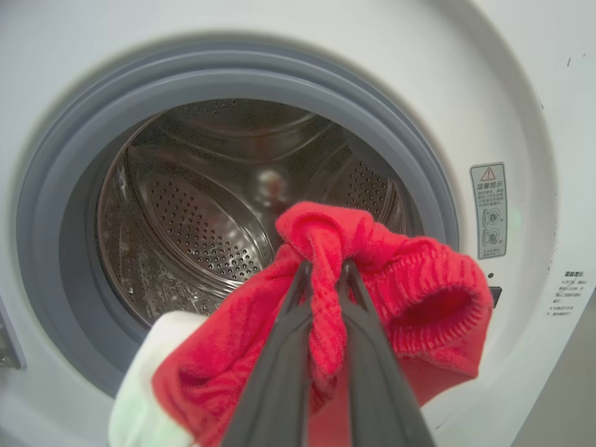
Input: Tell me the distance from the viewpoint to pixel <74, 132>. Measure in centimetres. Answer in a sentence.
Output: It's roughly 18.2 centimeters from the lens.
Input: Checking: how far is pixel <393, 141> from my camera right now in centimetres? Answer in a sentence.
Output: I'd estimate 19.3 centimeters.
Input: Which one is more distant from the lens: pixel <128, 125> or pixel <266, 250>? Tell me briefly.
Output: pixel <266, 250>
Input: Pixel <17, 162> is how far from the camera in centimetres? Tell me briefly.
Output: 18.8 centimeters, roughly.
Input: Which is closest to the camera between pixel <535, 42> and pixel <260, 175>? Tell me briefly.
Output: Pixel <535, 42>, by the look of it.
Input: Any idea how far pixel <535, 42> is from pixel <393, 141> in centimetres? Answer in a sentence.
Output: They're about 10.0 centimeters apart.
